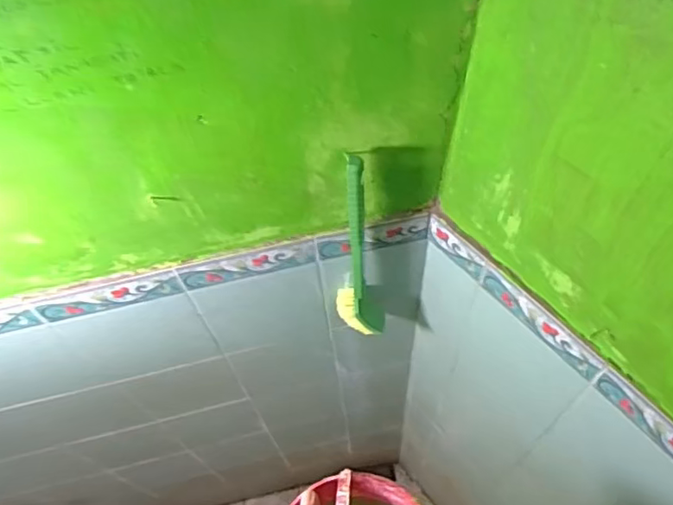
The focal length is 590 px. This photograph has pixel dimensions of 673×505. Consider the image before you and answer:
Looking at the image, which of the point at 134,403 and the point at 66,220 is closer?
the point at 66,220

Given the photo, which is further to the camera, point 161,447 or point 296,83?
point 161,447

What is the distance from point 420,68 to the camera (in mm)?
627

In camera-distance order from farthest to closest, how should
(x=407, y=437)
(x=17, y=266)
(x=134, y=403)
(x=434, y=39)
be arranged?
(x=407, y=437)
(x=134, y=403)
(x=17, y=266)
(x=434, y=39)

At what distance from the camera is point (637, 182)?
54.0cm

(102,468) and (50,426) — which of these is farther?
(102,468)

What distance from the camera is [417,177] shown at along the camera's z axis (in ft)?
2.67

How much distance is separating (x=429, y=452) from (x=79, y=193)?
1.51 meters

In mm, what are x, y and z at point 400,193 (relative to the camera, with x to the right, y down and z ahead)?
(90, -83, 834)

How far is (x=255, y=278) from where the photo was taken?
93.4 centimetres

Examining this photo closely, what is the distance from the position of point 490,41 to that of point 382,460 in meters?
1.82

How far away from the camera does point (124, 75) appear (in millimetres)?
571

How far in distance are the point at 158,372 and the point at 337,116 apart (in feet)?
2.53

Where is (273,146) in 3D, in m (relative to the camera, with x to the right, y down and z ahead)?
(-0.072, -0.122, 0.688)

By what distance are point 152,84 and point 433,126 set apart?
0.33 meters

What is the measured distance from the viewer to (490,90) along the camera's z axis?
642 millimetres

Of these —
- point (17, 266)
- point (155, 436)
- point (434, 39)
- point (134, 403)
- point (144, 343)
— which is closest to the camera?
point (434, 39)

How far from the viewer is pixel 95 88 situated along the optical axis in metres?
0.57

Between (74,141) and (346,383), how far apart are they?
3.041ft

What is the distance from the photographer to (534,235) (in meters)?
0.72

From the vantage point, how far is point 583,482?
1.00 meters

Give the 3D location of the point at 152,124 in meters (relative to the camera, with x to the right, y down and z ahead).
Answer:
(-0.192, -0.133, 0.628)

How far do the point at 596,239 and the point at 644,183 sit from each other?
0.370ft
